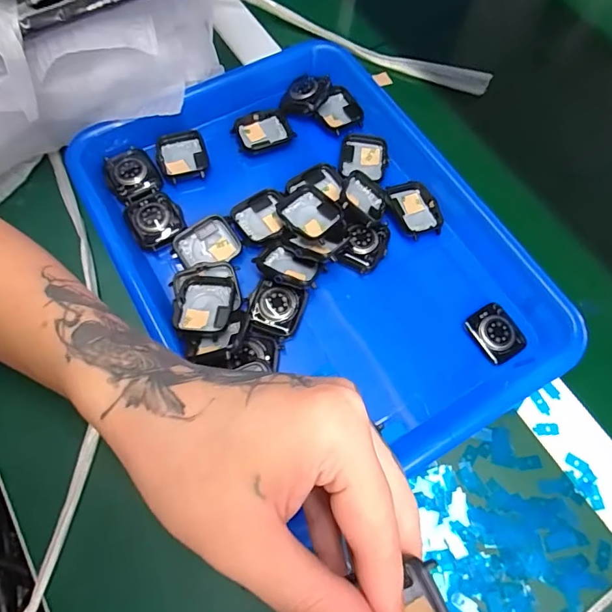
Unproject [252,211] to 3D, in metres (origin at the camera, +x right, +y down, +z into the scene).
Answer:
(-0.041, -0.073, 0.349)

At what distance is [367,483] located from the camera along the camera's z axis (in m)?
0.143

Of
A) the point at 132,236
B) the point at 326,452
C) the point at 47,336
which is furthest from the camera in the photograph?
the point at 132,236

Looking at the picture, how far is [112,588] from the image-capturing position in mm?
269

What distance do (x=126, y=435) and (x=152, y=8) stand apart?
11.27 inches

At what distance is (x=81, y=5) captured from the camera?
0.278m

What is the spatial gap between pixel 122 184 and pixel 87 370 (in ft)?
0.720

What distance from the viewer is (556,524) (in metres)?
0.277

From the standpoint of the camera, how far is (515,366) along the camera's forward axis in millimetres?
306

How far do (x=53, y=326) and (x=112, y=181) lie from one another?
197 mm

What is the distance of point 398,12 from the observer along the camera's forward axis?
103.0cm

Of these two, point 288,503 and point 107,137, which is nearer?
point 288,503

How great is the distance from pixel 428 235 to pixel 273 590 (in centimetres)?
26.8

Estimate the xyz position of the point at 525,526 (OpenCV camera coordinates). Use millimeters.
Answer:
(134, 135, 277)

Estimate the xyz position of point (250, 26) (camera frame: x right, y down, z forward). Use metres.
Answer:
(-0.057, -0.284, 0.460)

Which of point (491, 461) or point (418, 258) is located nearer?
point (491, 461)

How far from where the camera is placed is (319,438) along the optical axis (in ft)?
0.462

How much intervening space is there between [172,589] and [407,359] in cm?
21.0

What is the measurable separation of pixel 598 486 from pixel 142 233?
13.79 inches

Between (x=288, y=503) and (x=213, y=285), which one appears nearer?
(x=288, y=503)

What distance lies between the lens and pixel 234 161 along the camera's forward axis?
1.242 ft

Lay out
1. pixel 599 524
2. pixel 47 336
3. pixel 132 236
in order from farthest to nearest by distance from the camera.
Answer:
pixel 132 236, pixel 599 524, pixel 47 336

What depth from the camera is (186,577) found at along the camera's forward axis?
0.920 feet
